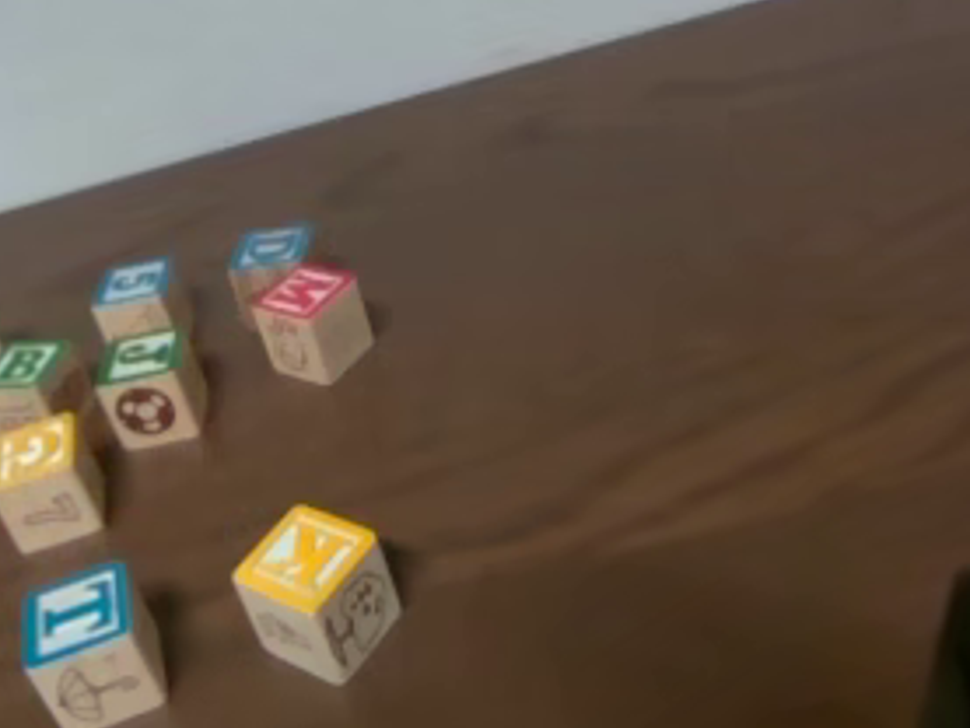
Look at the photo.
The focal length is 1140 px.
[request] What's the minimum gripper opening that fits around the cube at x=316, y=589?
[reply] It's about 4 cm across.
